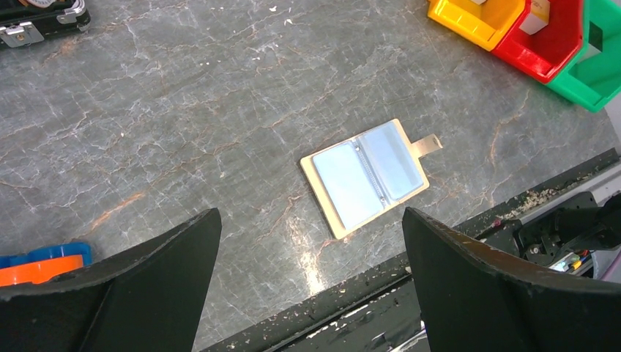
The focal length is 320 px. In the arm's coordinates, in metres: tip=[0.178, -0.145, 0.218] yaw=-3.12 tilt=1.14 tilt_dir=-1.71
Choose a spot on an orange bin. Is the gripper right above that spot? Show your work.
Orange bin: at (35, 273)
Spot straight below the gripper: (251, 237)
Offset right in the picture ≈ -0.164 m
Offset up in the picture ≈ -0.030 m
Picture right, in the arm's axes = (cos(yaw), sin(yaw)) = (cos(-3.12), sin(-3.12)) = (-1.000, -0.022)
Picture up, in the arm's axes = (-sin(yaw), cos(yaw)) = (0.022, -1.000)
Move = offset right * picture right + offset up * picture up = -0.164 * (-1.000, -0.022) + (-0.030) * (0.022, -1.000) = (0.163, 0.034) m
New position = tip + move = (0.178, -0.145) + (0.163, 0.034) = (0.341, -0.111) m
Length of the move = sqrt(0.163^2 + 0.034^2) = 0.167 m
Lined up (within 0.02 m)? 0.167 >= 0.02, so no
